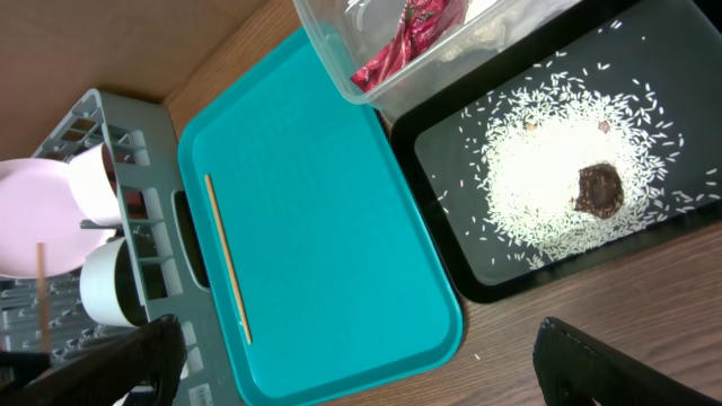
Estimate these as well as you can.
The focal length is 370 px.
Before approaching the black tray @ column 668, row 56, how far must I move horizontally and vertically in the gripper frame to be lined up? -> 24.2 cm to the right, then 5.6 cm up.
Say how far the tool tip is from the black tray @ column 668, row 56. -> 34.2 cm.
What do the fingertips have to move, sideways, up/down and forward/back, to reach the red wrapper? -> 5.5 cm to the right, then 7.4 cm up, then 28.3 cm forward.
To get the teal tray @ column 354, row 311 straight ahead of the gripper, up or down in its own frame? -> Down.
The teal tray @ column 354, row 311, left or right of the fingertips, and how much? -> 0.5 cm to the left.
